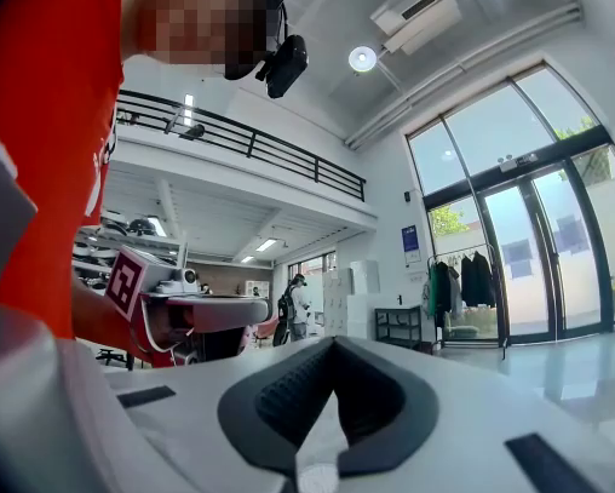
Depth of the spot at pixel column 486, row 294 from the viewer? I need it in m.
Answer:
1.85 m
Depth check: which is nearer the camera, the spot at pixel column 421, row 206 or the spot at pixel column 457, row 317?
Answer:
The spot at pixel column 457, row 317
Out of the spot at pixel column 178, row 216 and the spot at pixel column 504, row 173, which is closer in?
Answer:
The spot at pixel column 504, row 173
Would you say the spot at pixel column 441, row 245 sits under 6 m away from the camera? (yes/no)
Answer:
Yes
